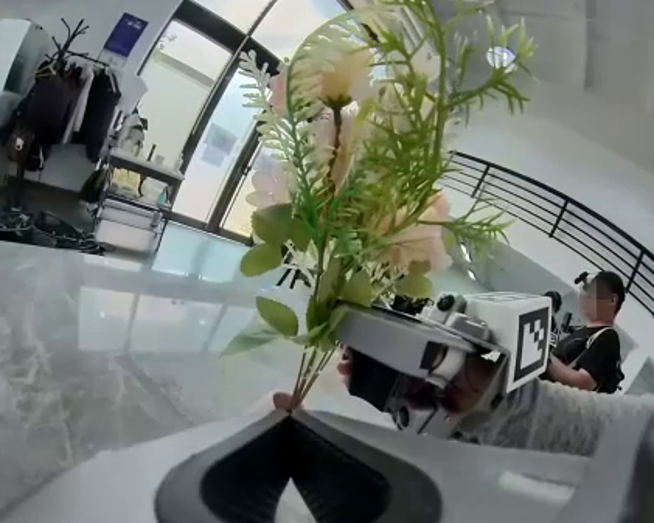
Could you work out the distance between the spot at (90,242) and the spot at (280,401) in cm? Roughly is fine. 218 centimeters.
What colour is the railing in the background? Black.
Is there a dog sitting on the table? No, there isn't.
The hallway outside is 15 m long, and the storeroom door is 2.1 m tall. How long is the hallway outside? The hallway outside is 15 m long.
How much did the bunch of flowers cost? I can't tell the price of the flowers from the photo.
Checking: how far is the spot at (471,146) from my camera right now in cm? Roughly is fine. 425 centimeters.
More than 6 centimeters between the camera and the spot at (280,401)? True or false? True.
